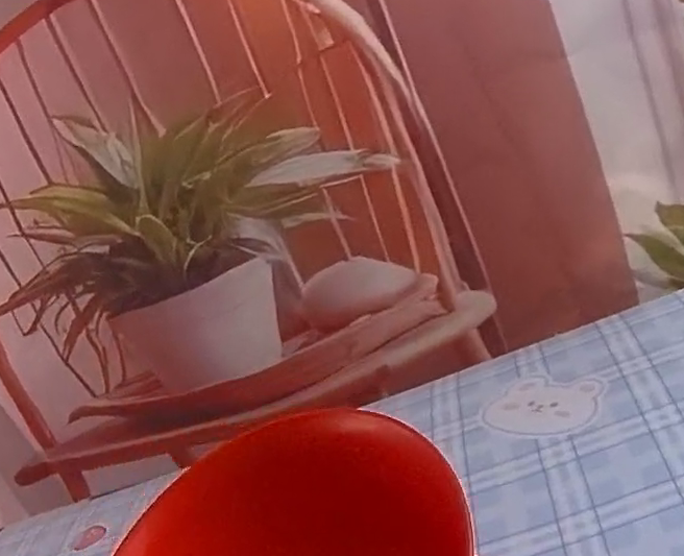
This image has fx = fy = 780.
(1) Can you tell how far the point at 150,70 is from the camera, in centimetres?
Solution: 54.3
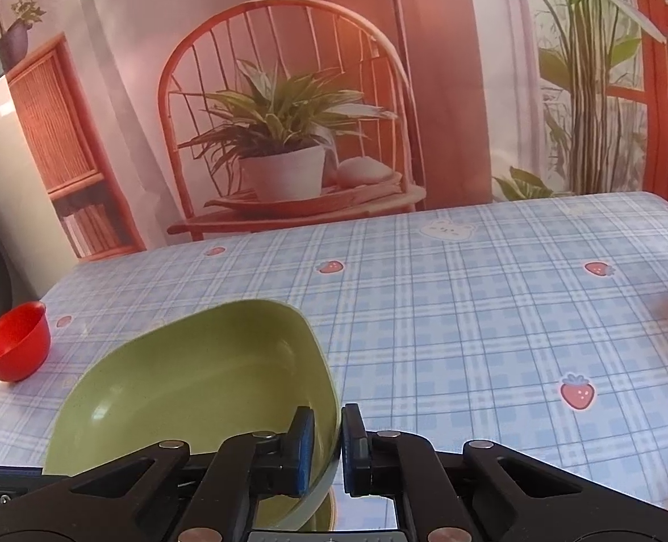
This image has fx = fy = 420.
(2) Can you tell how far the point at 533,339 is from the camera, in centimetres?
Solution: 29.5
